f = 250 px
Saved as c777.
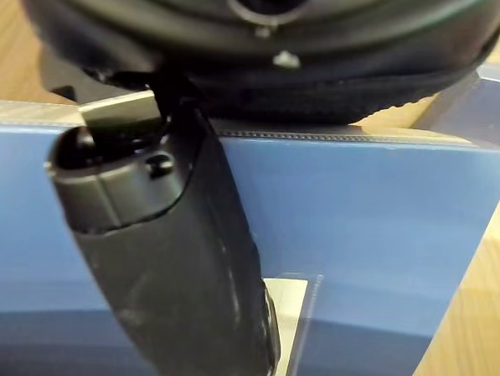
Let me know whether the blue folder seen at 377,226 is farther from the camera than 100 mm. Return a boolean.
False
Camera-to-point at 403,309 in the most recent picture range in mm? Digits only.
103
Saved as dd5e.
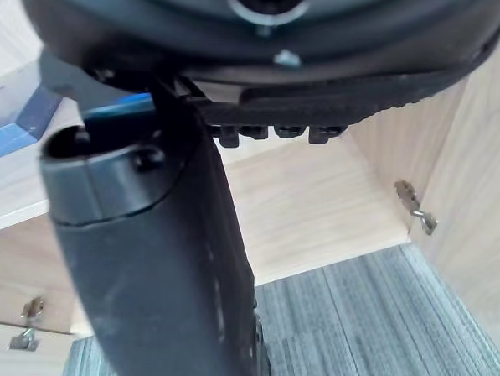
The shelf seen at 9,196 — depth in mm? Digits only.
332
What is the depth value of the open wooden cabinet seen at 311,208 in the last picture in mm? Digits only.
564
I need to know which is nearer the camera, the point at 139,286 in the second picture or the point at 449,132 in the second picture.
point at 139,286 in the second picture
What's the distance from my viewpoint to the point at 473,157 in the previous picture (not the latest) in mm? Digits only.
77
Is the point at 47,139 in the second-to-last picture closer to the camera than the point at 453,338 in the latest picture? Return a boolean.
True
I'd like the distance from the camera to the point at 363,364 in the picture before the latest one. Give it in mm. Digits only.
117
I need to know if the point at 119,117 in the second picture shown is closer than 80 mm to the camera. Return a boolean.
True
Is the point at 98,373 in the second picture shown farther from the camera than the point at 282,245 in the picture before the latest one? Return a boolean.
True
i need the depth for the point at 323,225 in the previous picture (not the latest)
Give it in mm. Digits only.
83
